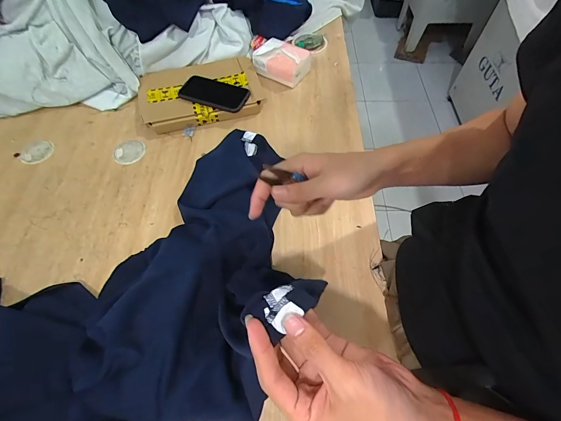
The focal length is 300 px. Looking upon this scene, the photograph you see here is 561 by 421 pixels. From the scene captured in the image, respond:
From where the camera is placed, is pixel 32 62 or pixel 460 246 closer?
pixel 460 246

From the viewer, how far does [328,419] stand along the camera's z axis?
23.6 cm

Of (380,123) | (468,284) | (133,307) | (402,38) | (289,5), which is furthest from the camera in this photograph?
(402,38)

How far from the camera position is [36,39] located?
2.142 ft

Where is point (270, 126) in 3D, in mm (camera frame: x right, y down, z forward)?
(-22, -188, 664)

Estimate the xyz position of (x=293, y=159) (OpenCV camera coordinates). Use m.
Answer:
(0.015, -0.060, 0.350)

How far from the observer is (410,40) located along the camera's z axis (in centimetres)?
202.8

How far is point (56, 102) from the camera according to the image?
71.0cm

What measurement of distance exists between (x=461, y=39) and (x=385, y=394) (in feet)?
8.271

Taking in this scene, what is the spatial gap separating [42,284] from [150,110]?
39.7 centimetres

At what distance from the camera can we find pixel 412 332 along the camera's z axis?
0.370m

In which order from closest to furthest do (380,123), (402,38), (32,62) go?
1. (32,62)
2. (380,123)
3. (402,38)

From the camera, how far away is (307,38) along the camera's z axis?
0.816 m

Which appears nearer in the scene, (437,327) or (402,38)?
(437,327)

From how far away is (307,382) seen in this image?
0.269 metres

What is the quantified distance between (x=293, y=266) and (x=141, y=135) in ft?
1.486

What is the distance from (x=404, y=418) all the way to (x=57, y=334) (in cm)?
46.2

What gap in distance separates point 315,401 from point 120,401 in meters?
0.264

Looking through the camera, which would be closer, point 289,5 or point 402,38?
point 289,5

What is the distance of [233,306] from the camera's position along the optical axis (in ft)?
1.366

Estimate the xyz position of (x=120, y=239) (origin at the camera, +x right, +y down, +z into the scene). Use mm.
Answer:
(-289, 52, 538)

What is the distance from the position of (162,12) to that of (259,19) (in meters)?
0.244

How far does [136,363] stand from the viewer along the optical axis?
0.377 m
